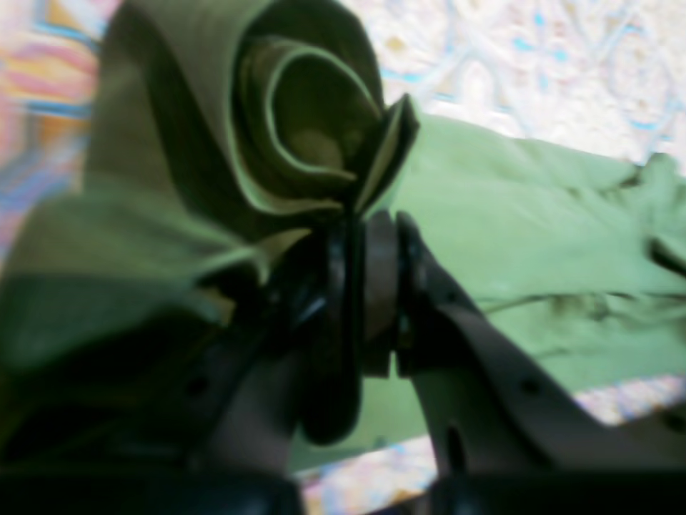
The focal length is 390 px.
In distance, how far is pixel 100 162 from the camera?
16.1 centimetres

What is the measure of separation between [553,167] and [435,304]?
0.790 ft

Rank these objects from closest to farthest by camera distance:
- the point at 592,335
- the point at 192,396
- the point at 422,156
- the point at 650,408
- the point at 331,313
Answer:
the point at 192,396
the point at 331,313
the point at 422,156
the point at 592,335
the point at 650,408

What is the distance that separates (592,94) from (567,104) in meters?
0.03

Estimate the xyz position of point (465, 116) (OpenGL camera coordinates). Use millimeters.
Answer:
(79, 91, -246)

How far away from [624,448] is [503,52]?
27.8 cm

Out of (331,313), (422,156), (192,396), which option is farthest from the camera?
(422,156)

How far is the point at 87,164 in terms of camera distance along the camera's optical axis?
0.16 meters

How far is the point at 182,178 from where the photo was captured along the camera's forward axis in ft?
0.53

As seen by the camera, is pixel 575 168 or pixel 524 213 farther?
pixel 575 168

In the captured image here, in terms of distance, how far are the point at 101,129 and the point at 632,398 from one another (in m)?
0.39

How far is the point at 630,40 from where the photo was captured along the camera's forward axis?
312mm

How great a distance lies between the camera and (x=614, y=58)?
304 millimetres

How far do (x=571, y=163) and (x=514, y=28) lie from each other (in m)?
0.10

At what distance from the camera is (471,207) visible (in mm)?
222

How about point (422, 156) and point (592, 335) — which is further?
point (592, 335)

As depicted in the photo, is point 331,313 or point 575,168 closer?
point 331,313

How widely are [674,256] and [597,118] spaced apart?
127 mm

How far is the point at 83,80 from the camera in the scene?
17.1 centimetres

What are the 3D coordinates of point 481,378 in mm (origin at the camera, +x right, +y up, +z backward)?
(24, -21, -64)

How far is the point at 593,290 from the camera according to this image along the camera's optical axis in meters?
0.26

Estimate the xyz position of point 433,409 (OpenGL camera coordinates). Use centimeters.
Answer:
(2.1, -3.6, -9.0)

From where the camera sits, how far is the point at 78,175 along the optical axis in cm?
16.3
